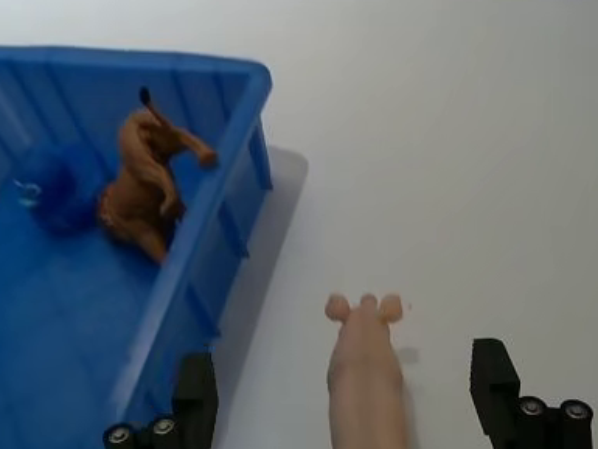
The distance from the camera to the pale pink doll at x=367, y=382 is 0.219 m.
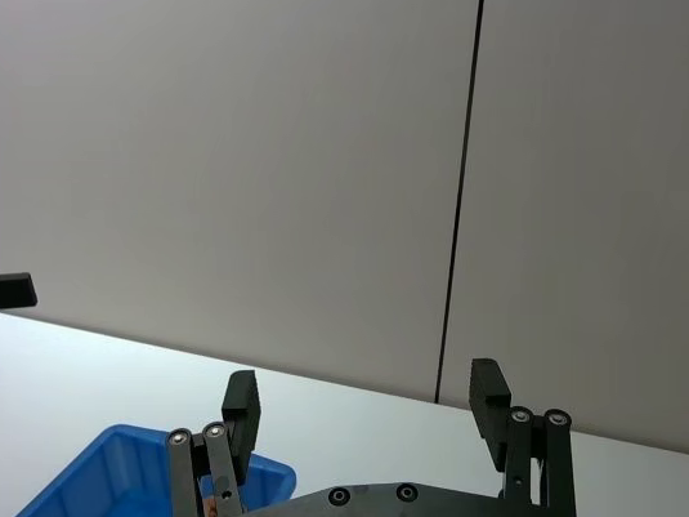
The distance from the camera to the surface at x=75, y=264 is 0.669 m.
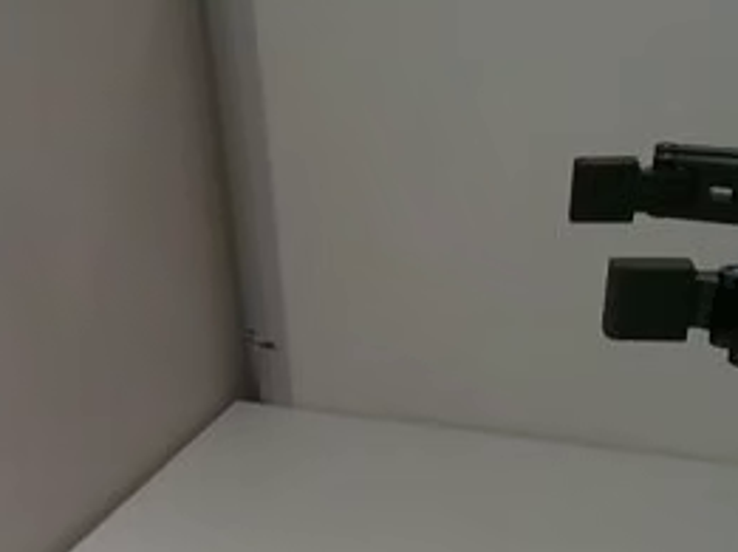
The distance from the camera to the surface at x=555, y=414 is 0.785 m.
